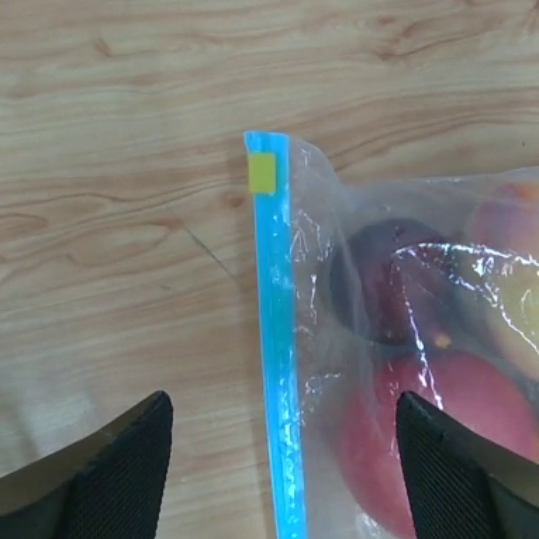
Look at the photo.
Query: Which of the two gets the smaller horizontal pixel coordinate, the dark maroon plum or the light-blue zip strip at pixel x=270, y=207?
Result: the light-blue zip strip
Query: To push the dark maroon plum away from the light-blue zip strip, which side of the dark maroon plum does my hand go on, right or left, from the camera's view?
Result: left
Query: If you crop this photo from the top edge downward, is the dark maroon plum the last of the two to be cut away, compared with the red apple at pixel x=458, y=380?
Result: no
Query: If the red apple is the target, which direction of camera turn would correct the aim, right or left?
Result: right
